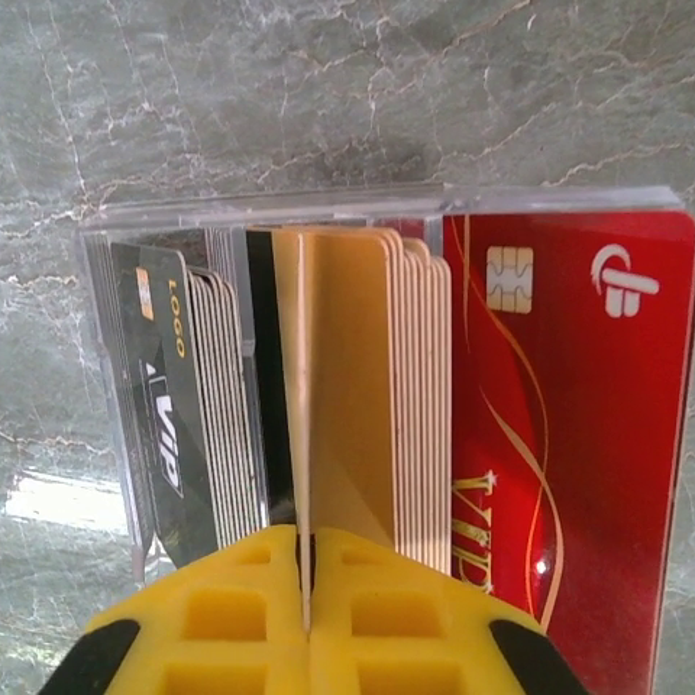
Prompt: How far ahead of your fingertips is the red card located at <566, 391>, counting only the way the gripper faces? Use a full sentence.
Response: In the pointing direction, the distance still to close between the jaws and the red card located at <566, 391> is 1.0 cm.

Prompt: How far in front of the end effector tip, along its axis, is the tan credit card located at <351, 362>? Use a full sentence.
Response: The along-axis distance from the fingertips to the tan credit card located at <351, 362> works out to 1.5 cm.

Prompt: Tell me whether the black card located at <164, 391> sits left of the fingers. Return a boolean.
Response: true

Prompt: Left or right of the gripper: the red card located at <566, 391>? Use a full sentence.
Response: In this image, the red card located at <566, 391> sits on the gripper's right.

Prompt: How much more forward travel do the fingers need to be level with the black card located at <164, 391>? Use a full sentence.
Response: The approach depth from the fingertips to the black card located at <164, 391> is about 3.5 cm.

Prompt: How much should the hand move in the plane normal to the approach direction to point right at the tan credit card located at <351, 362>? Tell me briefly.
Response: Move 0.6 cm to the right and 2.8 cm up.

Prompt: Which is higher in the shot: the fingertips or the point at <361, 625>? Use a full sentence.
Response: In the shot, the fingertips appear higher than the point at <361, 625>.

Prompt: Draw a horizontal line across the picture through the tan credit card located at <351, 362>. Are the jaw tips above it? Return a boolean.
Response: False.

